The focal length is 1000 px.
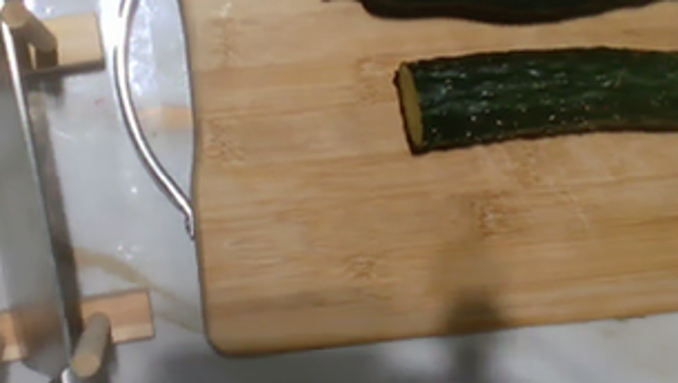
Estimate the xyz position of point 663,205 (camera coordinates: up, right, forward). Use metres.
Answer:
(-0.006, 0.133, 0.439)

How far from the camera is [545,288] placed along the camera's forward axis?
16.94 inches

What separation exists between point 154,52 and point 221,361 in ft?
0.434

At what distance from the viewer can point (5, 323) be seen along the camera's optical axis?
38.7cm

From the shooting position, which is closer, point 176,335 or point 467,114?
point 467,114

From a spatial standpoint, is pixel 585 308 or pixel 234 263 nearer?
pixel 234 263

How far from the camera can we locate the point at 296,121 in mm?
408

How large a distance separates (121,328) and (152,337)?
14 mm

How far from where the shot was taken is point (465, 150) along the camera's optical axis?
42.1 cm

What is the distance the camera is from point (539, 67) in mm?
397

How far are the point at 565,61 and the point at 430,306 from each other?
110 millimetres

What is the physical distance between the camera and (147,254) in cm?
41.4

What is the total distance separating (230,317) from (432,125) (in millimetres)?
110

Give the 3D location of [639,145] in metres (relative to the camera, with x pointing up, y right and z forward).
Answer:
(0.018, 0.122, 0.436)

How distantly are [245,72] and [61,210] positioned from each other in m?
0.095

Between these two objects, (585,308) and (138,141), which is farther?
(585,308)

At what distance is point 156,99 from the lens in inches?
16.26

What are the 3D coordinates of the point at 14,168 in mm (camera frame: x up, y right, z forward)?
(9, -115, 348)

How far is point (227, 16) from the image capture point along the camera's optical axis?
40.1 cm

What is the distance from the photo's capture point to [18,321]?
15.17 inches

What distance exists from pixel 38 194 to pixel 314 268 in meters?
0.122
